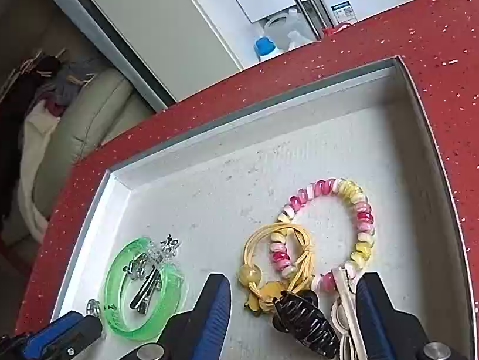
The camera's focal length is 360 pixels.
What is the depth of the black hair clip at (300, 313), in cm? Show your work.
True size ≈ 3.5 cm
Endpoints: (275, 298), (338, 336)
Size in pixels = √((338 − 275)² + (336 − 298)²) = 74 px
Depth = focal length × true size ÷ size in pixels = 360 × 3.5 ÷ 74 = 17.0 cm
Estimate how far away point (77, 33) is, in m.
1.12
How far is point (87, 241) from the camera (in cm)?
28.8
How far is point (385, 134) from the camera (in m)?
0.23
